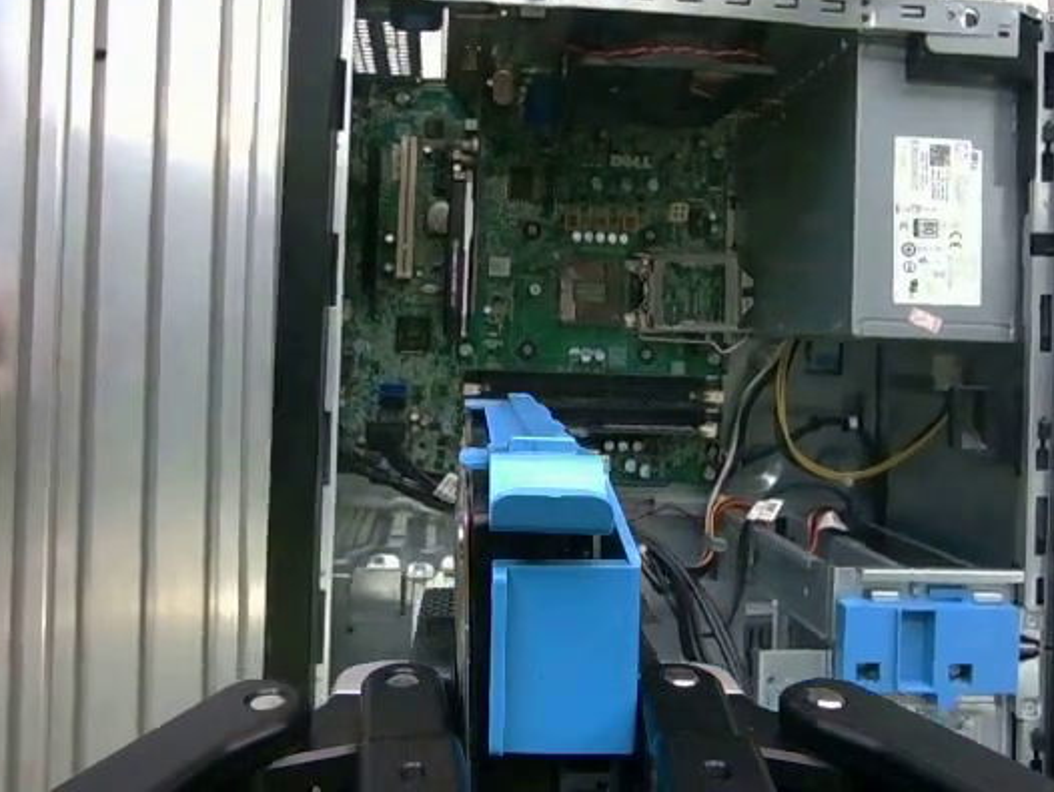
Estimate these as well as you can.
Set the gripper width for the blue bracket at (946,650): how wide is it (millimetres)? Measured across, the blue bracket at (946,650) comes to 43 millimetres.
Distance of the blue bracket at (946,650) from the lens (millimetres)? From the lens, the blue bracket at (946,650) is about 348 millimetres away.
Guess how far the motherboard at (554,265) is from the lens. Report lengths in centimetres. From the lens, the motherboard at (554,265) is about 49.8 centimetres away.
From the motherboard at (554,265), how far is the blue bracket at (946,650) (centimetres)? The vector from the motherboard at (554,265) to the blue bracket at (946,650) has a length of 28.4 centimetres.
